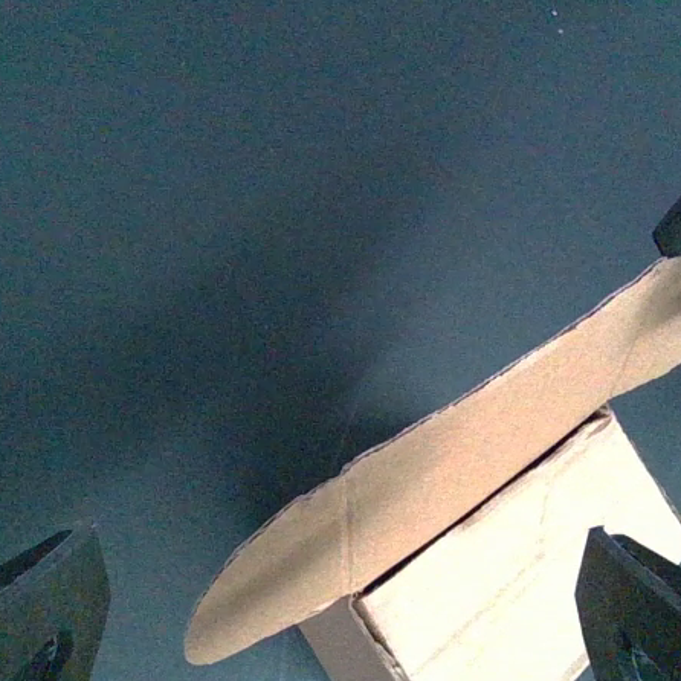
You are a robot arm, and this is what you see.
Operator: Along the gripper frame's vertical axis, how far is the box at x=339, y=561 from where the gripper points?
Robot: 30 millimeters down
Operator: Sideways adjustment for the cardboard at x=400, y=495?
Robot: 13 millimeters to the right
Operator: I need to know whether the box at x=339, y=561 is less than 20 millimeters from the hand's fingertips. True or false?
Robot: False
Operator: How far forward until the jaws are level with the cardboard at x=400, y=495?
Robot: 37 millimeters
